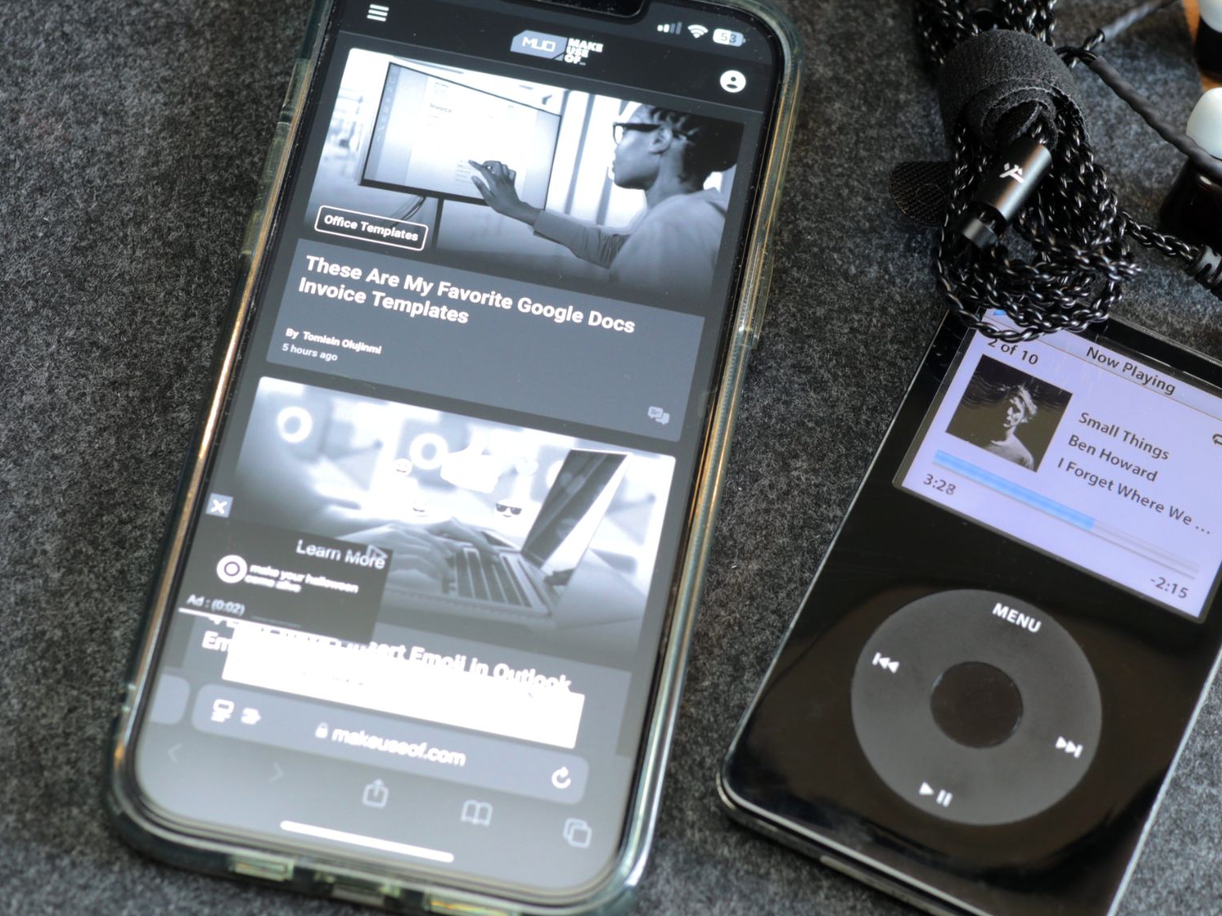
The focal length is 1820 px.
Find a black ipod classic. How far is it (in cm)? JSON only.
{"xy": [1019, 629], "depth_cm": 29.2}
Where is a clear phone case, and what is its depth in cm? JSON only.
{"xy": [696, 539], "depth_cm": 29.1}
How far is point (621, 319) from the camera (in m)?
0.299
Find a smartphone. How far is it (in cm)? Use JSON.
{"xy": [466, 439], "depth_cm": 29.3}
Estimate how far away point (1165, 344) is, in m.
0.307
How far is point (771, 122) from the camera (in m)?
0.311
